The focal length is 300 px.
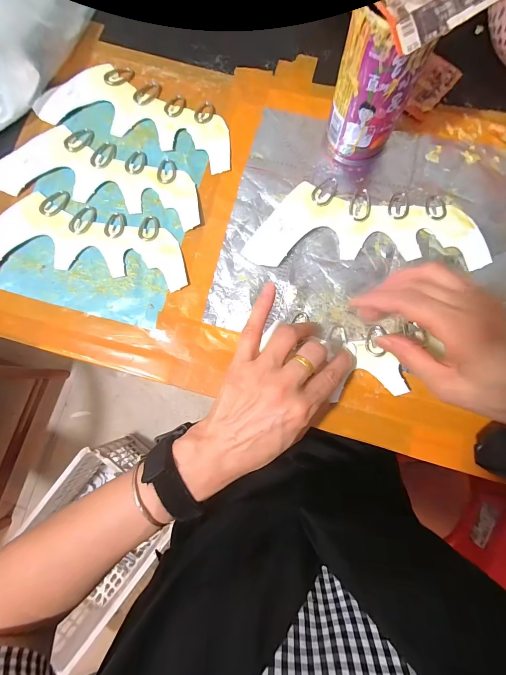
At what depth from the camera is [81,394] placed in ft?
3.325

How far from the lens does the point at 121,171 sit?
1.042 feet

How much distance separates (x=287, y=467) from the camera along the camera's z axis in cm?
40.1

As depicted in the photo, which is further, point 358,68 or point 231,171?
point 231,171

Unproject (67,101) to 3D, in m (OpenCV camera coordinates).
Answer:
(-0.203, -0.257, 0.329)

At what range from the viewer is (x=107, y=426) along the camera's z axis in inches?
37.95

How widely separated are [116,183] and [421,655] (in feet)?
1.431

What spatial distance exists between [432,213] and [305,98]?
184 mm

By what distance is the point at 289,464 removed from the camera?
412mm

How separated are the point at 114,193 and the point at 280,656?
39.4cm

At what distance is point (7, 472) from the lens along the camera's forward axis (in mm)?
902

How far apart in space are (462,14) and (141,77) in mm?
304

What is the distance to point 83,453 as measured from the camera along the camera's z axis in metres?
0.762

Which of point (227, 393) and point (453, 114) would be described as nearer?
point (227, 393)

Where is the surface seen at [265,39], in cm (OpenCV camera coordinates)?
(1.4, -33.1, 33.5)

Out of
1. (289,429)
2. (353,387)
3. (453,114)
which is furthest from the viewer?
(453,114)

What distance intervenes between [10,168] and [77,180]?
0.245ft

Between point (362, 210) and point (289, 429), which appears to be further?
point (362, 210)

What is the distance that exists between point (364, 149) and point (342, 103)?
1.84 inches

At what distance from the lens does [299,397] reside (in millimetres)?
221

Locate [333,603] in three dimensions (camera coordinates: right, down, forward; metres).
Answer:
(0.052, 0.172, 0.195)

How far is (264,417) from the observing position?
0.224m

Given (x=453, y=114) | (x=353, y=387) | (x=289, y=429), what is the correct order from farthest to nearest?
(x=453, y=114) > (x=353, y=387) > (x=289, y=429)
